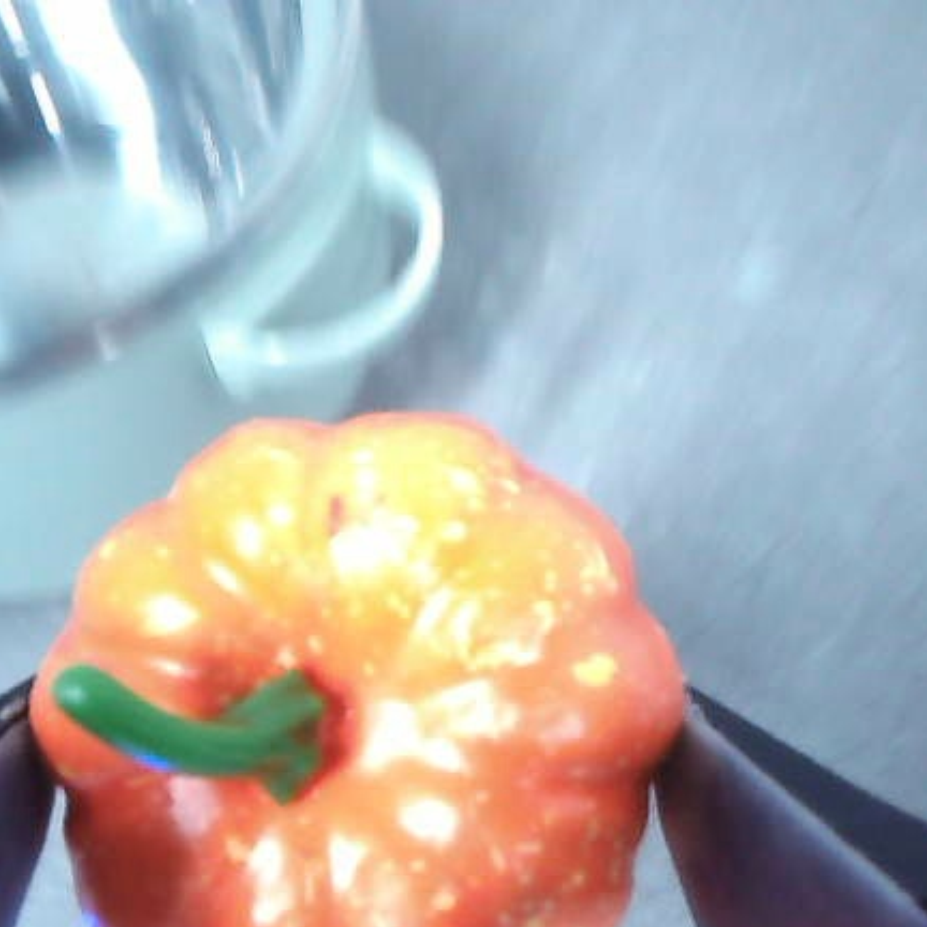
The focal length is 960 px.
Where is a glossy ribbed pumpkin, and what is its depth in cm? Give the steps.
Position in the image: (374, 743)
Edge pixels: (33, 722), (681, 722)
Apparent span = 681 − 33 = 648 px
True span ≈ 7.3 cm
Distance from the camera = focal length × true span ÷ apparent span = 960 × 7.3 ÷ 648 = 10.8 cm
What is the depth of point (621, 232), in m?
0.392
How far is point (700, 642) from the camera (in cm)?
32.4
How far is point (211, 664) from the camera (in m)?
0.106
